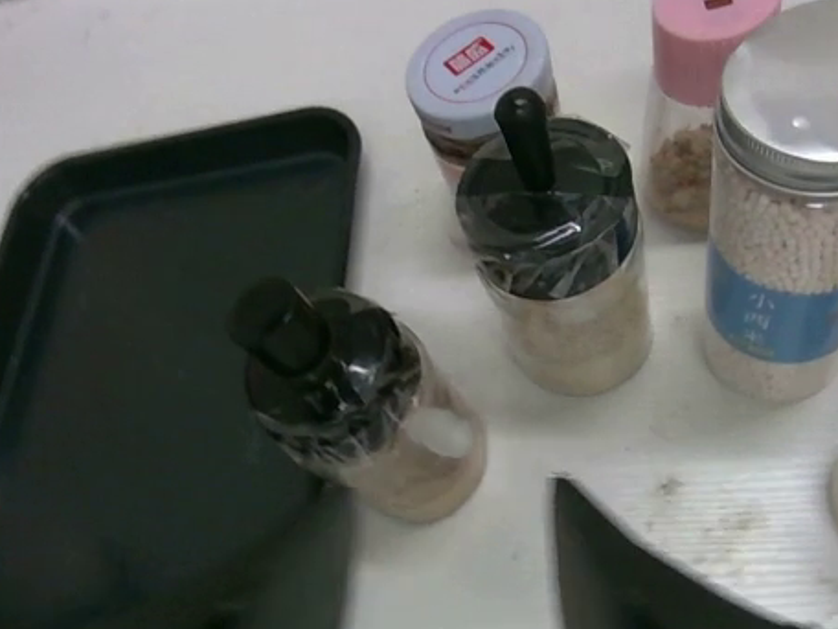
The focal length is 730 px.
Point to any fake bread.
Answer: not in this picture
